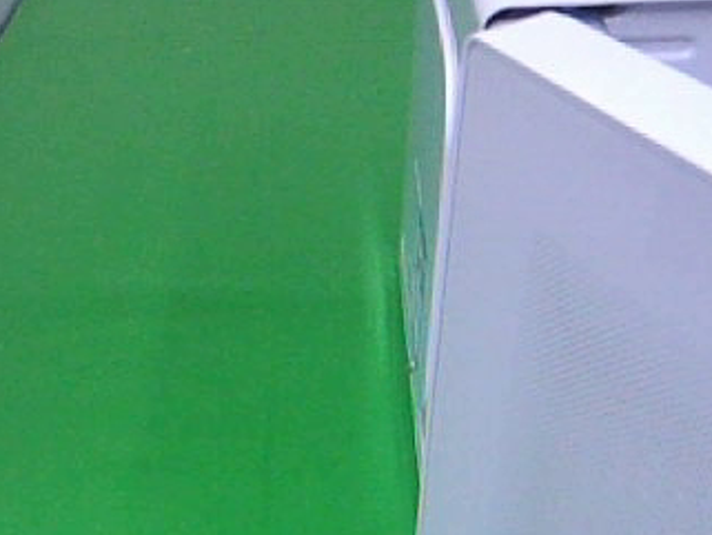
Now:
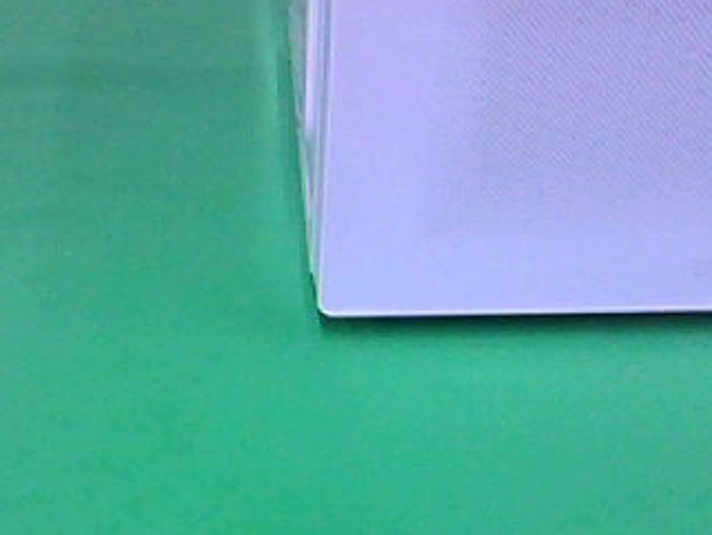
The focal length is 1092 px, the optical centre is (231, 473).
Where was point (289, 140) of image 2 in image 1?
[400, 384]
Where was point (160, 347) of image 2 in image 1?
out of view
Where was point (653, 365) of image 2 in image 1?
out of view
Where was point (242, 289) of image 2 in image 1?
out of view
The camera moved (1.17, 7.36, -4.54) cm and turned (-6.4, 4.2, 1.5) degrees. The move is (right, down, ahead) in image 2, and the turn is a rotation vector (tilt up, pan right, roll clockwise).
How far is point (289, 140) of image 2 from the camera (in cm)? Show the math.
Same point in image 1: (400, 384)
Lens distortion: small
Without the rotation = (400, 384) rotated by (6.4, -4.2, -1.5) degrees = (317, 257)
Parallax in y = 257 - 140 = 117 px
Pixels from centre = 257 - 473 = -216 px
Depth = (focal length * move down - pixels from centre * move ahead) / parallax = (1092 * 7.36 - (-216) * (-4.54)) / 117 = (8037.12 - 980.64) / 117 = 7056.48 / 117 = 60.3 cm
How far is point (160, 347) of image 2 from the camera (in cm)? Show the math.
Same point in image 1: out of view, so can't triangulate
Depth: about 51.0 cm
